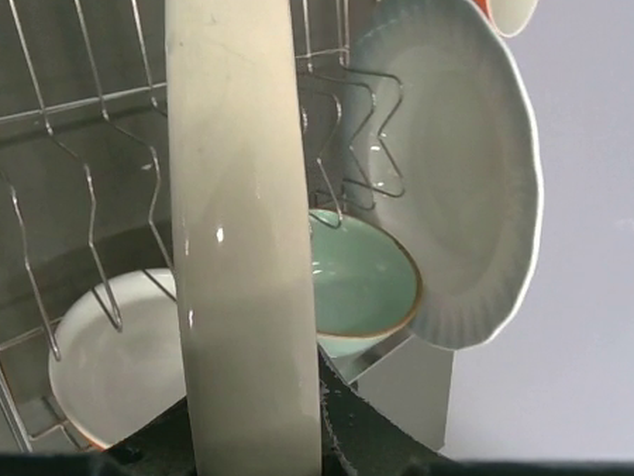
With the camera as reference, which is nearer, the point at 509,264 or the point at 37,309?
the point at 509,264

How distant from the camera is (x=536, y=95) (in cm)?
56.5

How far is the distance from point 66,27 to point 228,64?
0.258 metres

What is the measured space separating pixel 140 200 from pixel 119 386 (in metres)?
0.116

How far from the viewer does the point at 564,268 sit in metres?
0.597

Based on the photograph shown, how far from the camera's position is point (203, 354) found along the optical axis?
66 millimetres

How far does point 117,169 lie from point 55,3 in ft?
0.298

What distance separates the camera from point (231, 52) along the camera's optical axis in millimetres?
70

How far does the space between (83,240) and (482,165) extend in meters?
0.229

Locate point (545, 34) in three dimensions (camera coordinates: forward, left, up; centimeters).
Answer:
(54.3, -21.6, 19.2)

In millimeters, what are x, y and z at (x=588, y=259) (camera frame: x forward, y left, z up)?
(577, -278, -23)

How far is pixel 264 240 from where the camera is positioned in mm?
66

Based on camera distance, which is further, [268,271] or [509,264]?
[509,264]

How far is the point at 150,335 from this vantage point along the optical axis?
312 millimetres

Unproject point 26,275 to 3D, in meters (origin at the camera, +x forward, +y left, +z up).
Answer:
(0.298, 0.162, -0.021)

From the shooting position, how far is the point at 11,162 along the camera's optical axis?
279 millimetres

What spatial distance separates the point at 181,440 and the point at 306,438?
2.4cm

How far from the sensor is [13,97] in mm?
272

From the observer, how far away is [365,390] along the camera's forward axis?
59.9 cm

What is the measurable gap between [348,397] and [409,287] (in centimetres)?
26.3

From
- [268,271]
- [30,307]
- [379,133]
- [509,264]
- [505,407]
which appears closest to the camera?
[268,271]

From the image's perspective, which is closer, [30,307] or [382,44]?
[30,307]

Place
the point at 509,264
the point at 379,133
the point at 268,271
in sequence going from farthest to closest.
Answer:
the point at 379,133, the point at 509,264, the point at 268,271
